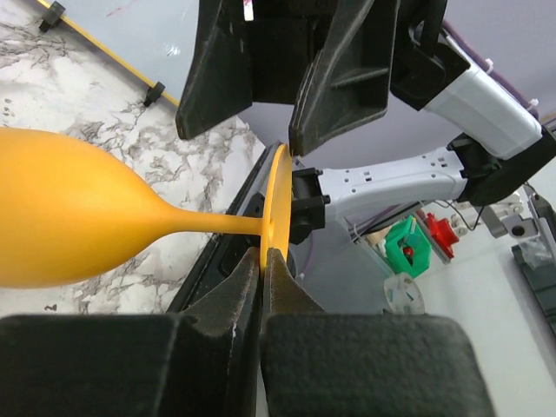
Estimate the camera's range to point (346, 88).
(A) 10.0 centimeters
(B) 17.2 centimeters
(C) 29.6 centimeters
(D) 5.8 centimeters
(B) 17.2 centimeters
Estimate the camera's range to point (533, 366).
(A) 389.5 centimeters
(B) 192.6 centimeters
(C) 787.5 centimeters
(B) 192.6 centimeters
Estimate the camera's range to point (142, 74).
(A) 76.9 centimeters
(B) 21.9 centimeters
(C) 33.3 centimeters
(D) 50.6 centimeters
(D) 50.6 centimeters
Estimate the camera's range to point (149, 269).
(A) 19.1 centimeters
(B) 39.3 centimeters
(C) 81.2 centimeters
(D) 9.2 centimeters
(B) 39.3 centimeters
